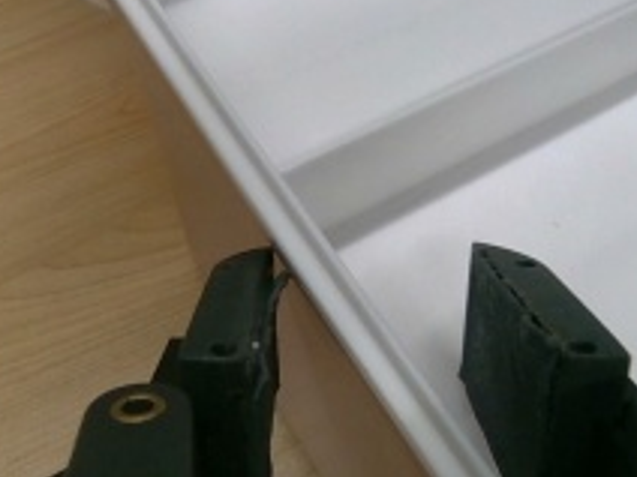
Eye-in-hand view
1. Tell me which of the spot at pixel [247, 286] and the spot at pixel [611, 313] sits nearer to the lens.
the spot at pixel [247, 286]
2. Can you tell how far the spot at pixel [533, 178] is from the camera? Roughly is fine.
roughly 5 inches
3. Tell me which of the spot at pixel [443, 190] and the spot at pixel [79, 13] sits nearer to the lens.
the spot at pixel [443, 190]
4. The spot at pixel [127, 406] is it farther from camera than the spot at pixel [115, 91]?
no
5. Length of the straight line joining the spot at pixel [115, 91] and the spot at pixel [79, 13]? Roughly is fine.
roughly 2 inches
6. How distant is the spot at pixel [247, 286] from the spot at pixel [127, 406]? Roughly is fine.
roughly 1 inch
